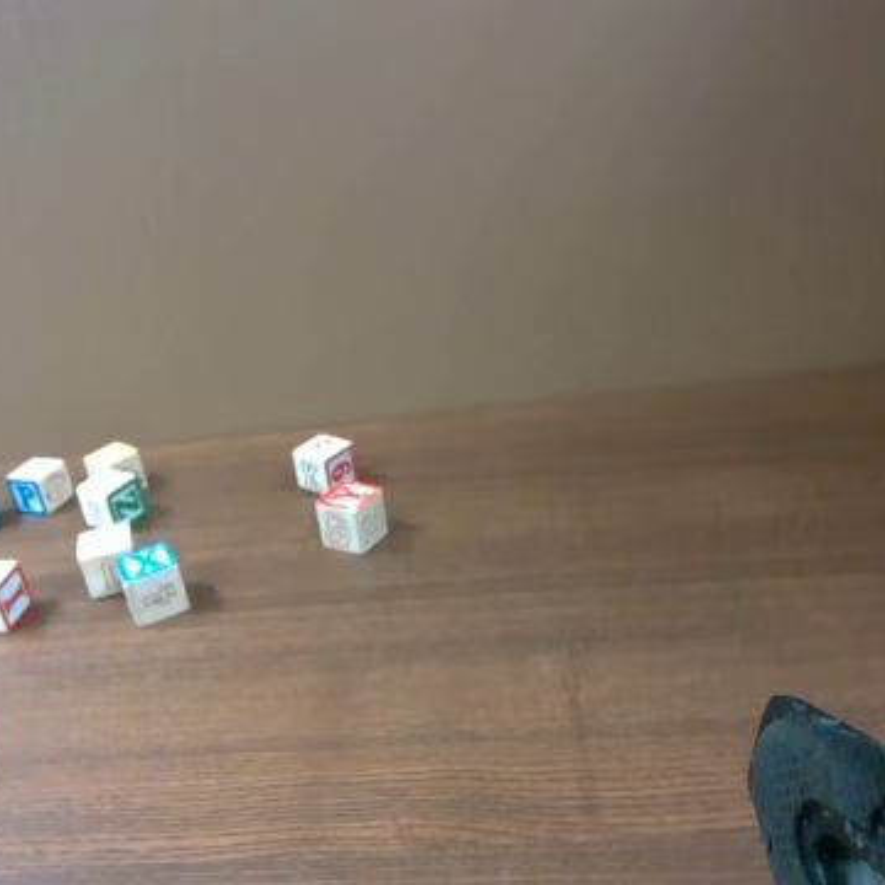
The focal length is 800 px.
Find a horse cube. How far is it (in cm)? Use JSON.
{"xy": [148, 566], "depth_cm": 42.6}
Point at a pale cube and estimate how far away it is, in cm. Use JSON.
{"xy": [106, 542], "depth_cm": 46.1}
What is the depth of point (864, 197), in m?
0.554
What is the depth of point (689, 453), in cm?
52.0
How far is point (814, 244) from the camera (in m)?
0.569
